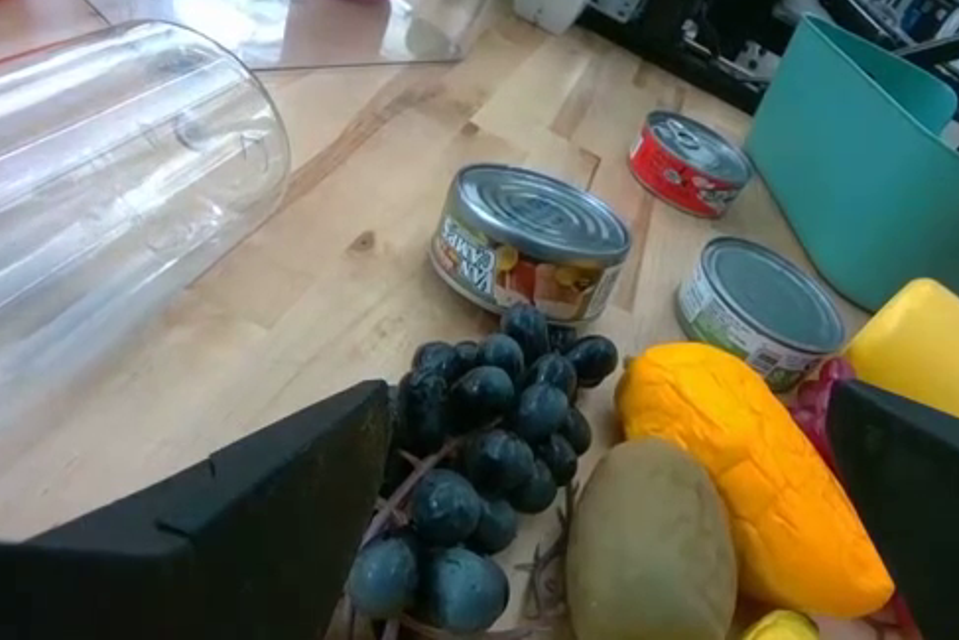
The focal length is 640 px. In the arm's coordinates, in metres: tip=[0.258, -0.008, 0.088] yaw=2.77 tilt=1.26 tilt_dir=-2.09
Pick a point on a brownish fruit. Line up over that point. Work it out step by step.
Brownish fruit: at (650, 534)
Where the gripper would land: (479, 583)
Error right in the image ≈ 0.046 m
Error up in the image ≈ 0.020 m
Image right, in the arm's axes = (cos(yaw), sin(yaw)) = (cos(2.77), sin(2.77)) = (-0.932, 0.363)
Image up, in the arm's axes = (-sin(yaw), cos(yaw)) = (-0.363, -0.932)
Move = error right · image right + error up · image up = 0.046 · (-0.932, 0.363) + 0.020 · (-0.363, -0.932) = (-0.050, -0.002) m
Goal = tip + move = (0.258, -0.008) + (-0.050, -0.002) = (0.208, -0.010) m
Distance to move = √((-0.050)² + (-0.002)²) = 0.050 m
Lined up before the move (within 0.02 m)? 0.050 ≥ 0.02, so no
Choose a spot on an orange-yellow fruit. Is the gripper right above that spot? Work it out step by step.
Orange-yellow fruit: at (759, 465)
Where the gripper would land: (479, 583)
Error right in the image ≈ 0.090 m
Error up in the image ≈ 0.053 m
Image right, in the arm's axes = (cos(yaw), sin(yaw)) = (cos(2.77), sin(2.77)) = (-0.932, 0.363)
Image up, in the arm's axes = (-sin(yaw), cos(yaw)) = (-0.363, -0.932)
Move = error right · image right + error up · image up = 0.090 · (-0.932, 0.363) + 0.053 · (-0.363, -0.932) = (-0.103, -0.017) m
Goal = tip + move = (0.258, -0.008) + (-0.103, -0.017) = (0.155, -0.025) m
Distance to move = √((-0.103)² + (-0.017)²) = 0.104 m
Lined up (within 0.02 m)? 0.104 ≥ 0.02, so no
